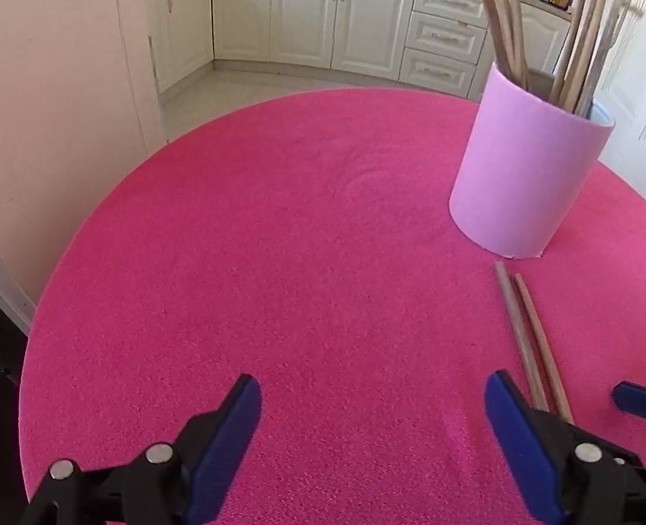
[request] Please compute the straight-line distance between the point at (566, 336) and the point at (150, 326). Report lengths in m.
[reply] 0.239 m
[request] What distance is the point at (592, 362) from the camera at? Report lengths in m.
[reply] 0.170 m
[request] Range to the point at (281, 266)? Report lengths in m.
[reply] 0.212 m
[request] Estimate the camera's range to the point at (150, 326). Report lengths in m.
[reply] 0.184 m
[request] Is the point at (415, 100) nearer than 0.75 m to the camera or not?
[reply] yes
